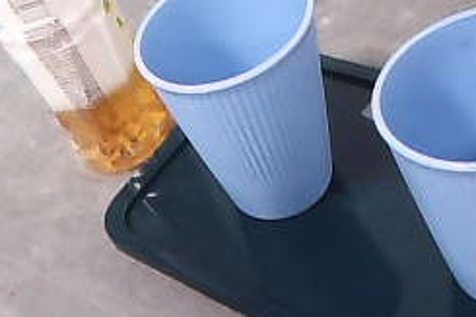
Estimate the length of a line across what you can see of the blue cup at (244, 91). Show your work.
Actual size ≈ 7.2 cm
Edges: (165, 101), (321, 83)
Size in pixels = √((321 − 165)² + (101 − 83)²) = 157 px
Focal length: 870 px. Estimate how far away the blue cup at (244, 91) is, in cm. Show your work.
Depth = focal length × actual size / size in pixels = 870 × 7.2 / 157 = 39.9 cm
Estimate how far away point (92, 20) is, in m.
0.453
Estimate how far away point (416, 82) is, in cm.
34.9
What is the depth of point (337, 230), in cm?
43.5
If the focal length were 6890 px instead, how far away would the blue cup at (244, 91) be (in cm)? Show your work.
Depth = focal length × actual size / size in pixels = 6890 × 7.2 / 157 = 316.0 cm
